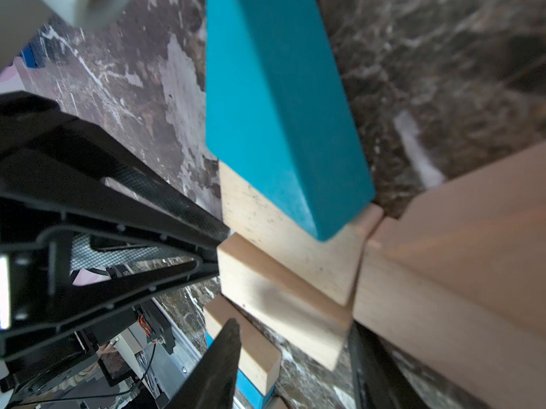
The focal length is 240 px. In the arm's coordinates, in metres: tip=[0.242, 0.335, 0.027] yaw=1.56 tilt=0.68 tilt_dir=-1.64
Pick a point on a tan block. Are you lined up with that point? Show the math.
Tan block: pixel (286, 299)
Going straight down, the gripper lands at: (294, 333)
Gap right in the image ≈ -0.002 m
Gap up in the image ≈ 0.016 m
Image right, in the arm's axes = (cos(yaw), sin(yaw)) = (cos(1.56), sin(1.56)) = (0.011, 1.000)
Image up, in the arm's axes = (-sin(yaw), cos(yaw)) = (-1.000, 0.011)
Move = gap right * image right + gap up * image up = -0.002 * (0.011, 1.000) + 0.016 * (-1.000, 0.011) = (-0.016, -0.002) m
New position = tip + move = (0.242, 0.335) + (-0.016, -0.002) = (0.226, 0.333) m
Length of the move = sqrt((-0.016)^2 + (-0.002)^2) = 0.016 m
Lined up (within 0.02 m)? 0.016 < 0.02, so yes
